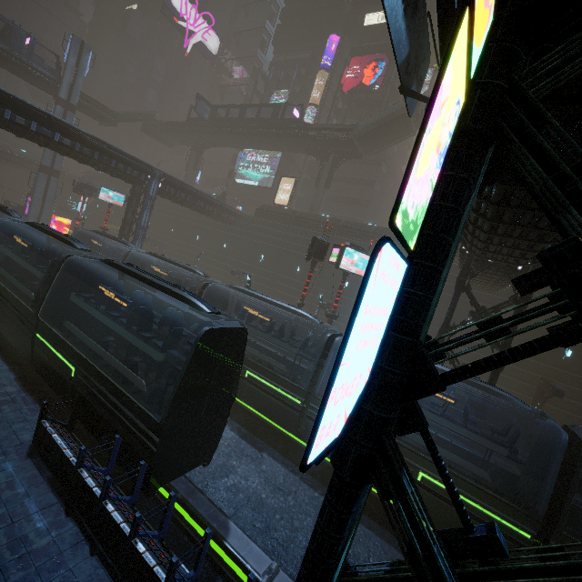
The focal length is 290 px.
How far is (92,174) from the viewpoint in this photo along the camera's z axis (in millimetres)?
60812

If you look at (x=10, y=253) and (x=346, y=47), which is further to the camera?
(x=346, y=47)

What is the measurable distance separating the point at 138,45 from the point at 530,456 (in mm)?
112981

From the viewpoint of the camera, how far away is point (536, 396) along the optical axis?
22.1 m

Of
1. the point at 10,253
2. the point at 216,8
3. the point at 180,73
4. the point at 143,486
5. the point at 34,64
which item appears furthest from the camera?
the point at 180,73

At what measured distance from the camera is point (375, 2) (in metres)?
44.6

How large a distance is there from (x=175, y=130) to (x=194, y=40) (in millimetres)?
28541

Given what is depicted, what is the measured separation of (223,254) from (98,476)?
113 feet

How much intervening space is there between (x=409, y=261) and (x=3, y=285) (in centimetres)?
1803

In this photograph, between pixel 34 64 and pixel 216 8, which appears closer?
pixel 34 64

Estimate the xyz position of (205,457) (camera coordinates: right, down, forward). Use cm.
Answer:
(-276, 536, 935)

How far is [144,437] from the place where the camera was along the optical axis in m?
7.75

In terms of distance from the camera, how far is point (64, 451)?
7477 millimetres

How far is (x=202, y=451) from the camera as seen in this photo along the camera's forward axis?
29.9 ft

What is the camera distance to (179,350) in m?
9.79

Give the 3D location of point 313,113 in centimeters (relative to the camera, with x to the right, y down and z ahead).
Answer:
(369, -2944, 4819)

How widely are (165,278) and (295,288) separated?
53.1ft

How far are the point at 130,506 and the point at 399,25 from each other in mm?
13519

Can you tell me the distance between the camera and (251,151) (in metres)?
52.9

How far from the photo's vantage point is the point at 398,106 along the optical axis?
31.0 metres

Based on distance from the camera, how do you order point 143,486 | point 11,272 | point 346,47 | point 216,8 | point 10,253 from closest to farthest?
point 143,486 → point 10,253 → point 11,272 → point 346,47 → point 216,8

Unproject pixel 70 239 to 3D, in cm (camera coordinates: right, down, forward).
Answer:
(-995, -232, 1313)

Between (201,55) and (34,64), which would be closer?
(34,64)
